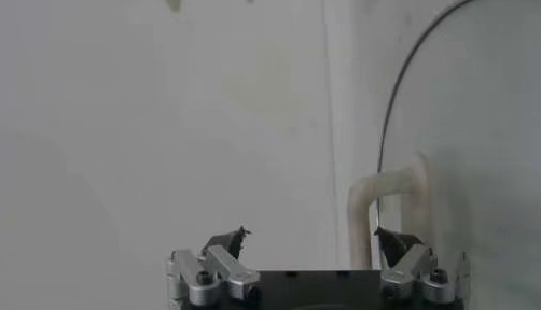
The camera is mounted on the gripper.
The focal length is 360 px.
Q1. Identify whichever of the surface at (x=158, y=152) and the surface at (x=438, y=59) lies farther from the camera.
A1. The surface at (x=158, y=152).

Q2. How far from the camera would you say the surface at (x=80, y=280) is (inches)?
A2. 20.6 in.

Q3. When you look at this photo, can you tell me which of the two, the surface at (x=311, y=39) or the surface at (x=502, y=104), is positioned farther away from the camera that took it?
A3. The surface at (x=311, y=39).

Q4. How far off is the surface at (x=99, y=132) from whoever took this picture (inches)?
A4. 21.4 in.

